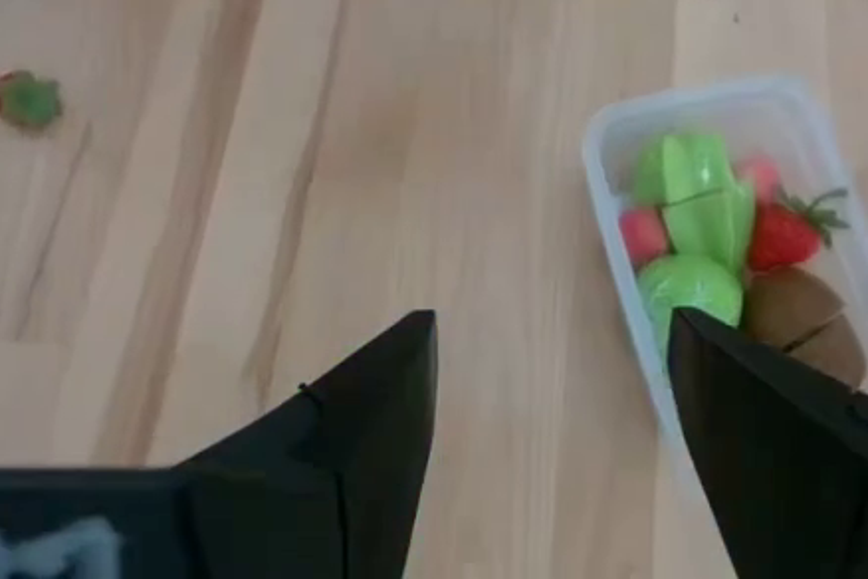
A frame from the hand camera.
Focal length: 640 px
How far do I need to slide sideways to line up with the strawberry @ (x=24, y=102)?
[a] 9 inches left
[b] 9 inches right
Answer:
[a] 9 inches left
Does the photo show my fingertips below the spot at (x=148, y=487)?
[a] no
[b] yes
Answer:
[a] no
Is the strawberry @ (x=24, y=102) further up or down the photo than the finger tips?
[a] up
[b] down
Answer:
[a] up
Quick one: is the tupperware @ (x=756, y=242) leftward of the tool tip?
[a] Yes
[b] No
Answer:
[b] No
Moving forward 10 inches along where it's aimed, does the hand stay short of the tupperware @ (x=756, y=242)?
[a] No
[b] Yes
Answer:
[a] No
